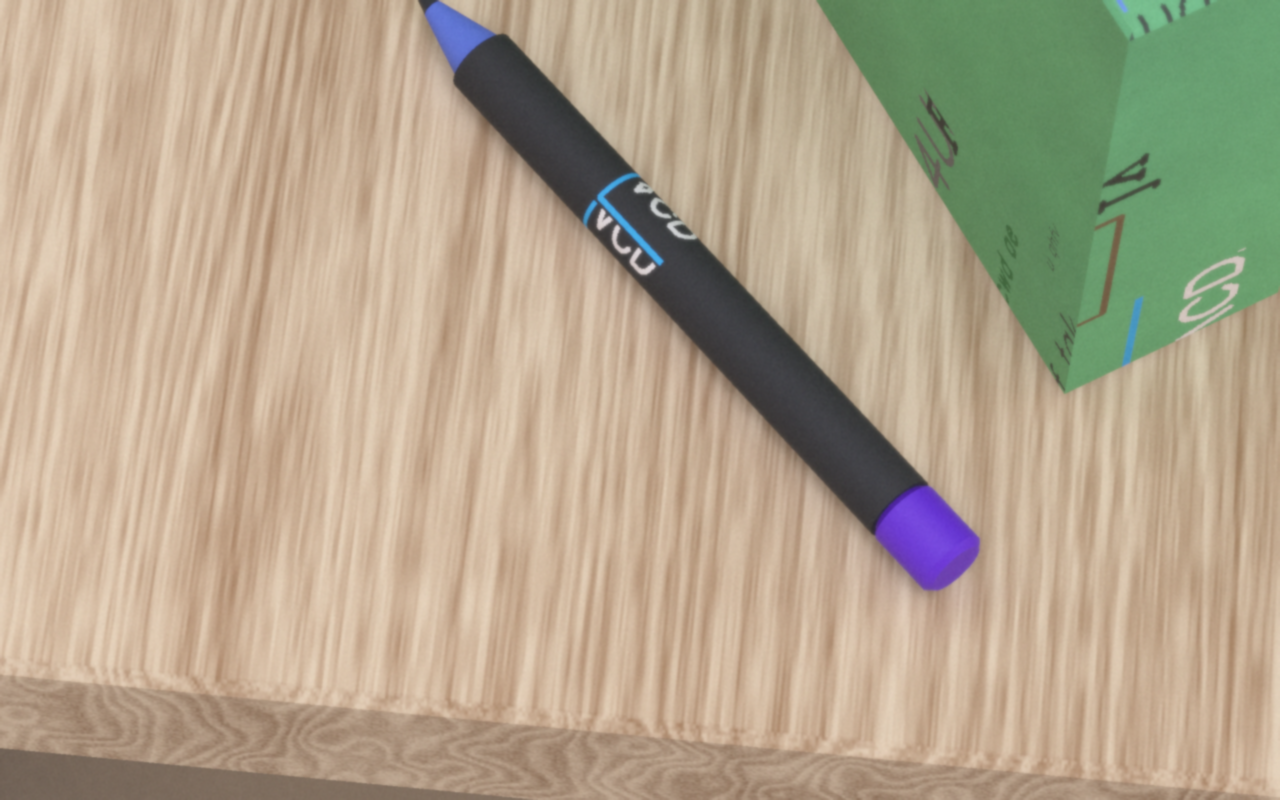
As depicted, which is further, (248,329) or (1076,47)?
(248,329)

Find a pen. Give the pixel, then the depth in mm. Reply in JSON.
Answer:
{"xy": [706, 301], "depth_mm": 777}

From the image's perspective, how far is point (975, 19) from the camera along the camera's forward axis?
74.7cm

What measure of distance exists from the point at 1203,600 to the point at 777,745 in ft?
0.205

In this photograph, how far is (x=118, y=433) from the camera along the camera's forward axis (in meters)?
0.778

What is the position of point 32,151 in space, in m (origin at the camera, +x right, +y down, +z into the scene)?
(-0.087, -0.036, 0.798)

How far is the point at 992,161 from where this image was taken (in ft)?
2.516

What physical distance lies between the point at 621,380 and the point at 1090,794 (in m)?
0.088

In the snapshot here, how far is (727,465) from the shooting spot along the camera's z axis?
2.550ft

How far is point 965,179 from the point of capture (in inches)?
30.77

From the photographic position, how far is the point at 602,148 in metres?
0.789

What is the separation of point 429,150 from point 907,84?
0.069 meters

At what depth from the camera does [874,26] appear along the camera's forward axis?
0.790 m

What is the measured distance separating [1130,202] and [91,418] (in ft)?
0.492

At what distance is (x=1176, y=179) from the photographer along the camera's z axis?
0.739 m

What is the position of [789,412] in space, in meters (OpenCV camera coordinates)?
(0.021, 0.002, 0.771)

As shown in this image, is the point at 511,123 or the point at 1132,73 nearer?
the point at 1132,73
